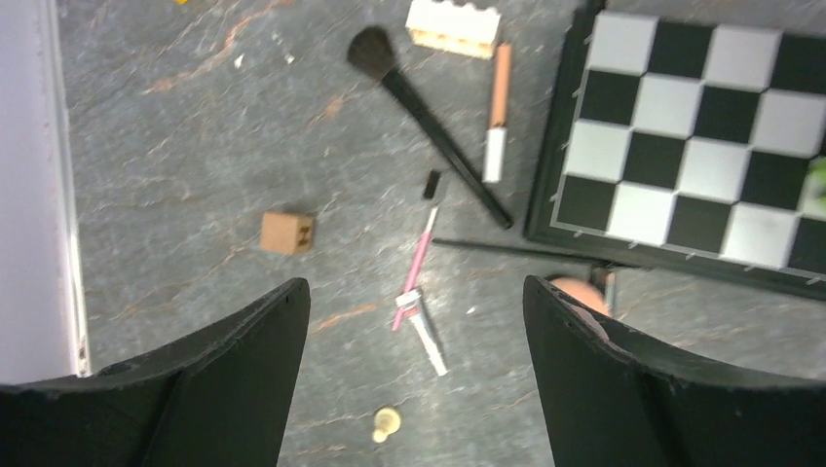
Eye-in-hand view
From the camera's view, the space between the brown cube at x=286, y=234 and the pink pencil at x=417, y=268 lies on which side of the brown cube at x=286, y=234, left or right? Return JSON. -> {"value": "right"}
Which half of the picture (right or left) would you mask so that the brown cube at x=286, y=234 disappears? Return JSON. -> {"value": "left"}
